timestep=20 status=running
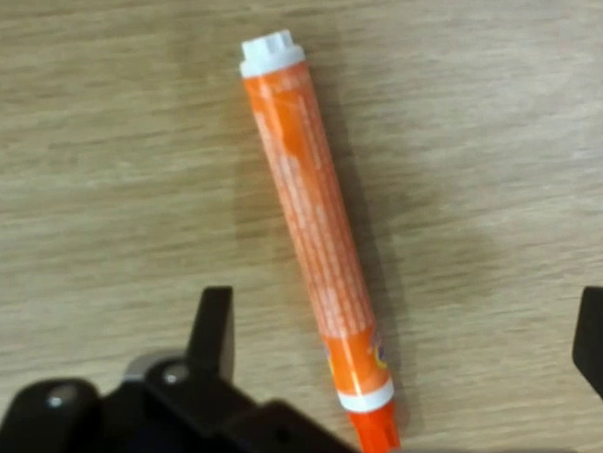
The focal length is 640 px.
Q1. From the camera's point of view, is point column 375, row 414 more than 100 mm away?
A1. Yes.

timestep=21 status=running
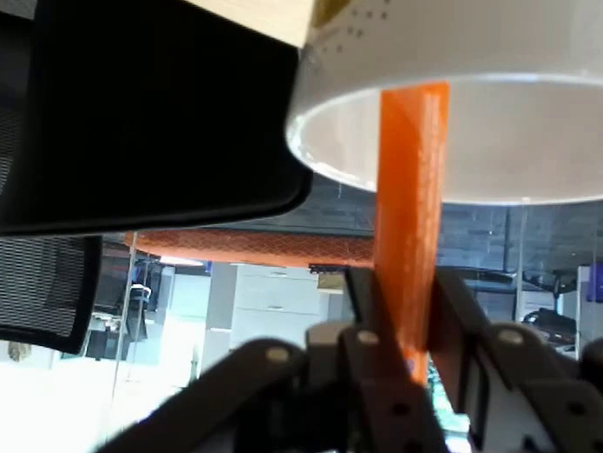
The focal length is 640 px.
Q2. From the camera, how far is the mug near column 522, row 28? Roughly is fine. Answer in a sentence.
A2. The camera is separated from the mug near column 522, row 28 by 106 mm.

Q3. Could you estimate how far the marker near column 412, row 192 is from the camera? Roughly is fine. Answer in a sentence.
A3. The depth at the marker near column 412, row 192 is 145 mm.

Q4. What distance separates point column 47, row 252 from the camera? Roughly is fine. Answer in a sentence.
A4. Along the camera's viewing axis, point column 47, row 252 is 1407 mm out.

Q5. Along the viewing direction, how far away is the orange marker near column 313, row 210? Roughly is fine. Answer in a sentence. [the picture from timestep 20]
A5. In camera coordinates, the orange marker near column 313, row 210 has a depth of 159 mm.

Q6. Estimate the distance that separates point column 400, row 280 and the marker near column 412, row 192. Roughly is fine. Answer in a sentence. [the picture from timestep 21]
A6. From point column 400, row 280 to the marker near column 412, row 192 it is 21 mm.

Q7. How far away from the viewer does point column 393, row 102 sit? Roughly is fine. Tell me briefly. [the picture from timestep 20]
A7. Point column 393, row 102 sits 170 mm from the camera.

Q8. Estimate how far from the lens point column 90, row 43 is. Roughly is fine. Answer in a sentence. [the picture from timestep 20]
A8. The estimated depth of point column 90, row 43 from the camera is 157 mm.

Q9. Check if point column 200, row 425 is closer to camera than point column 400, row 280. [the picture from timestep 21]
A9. Yes.

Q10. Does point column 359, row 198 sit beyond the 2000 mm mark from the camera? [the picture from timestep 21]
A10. Yes.

